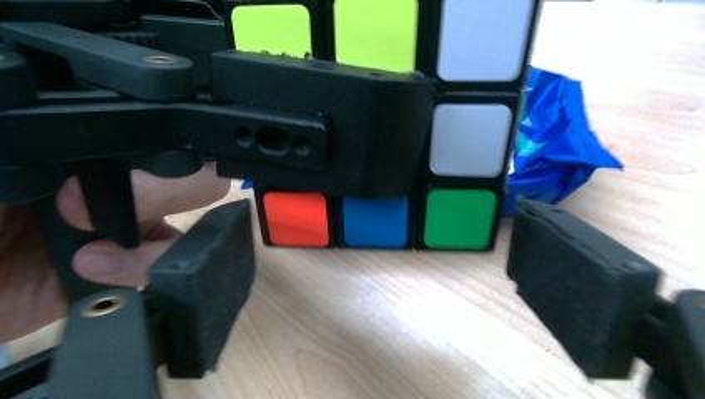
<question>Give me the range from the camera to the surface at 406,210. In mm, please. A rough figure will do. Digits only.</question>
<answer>76</answer>
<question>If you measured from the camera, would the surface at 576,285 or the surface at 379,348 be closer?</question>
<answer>surface at 576,285</answer>
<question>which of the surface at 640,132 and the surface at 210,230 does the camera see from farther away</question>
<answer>surface at 640,132</answer>
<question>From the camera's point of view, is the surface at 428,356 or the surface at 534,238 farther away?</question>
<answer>surface at 428,356</answer>
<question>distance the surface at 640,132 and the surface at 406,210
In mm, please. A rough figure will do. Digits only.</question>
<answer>244</answer>
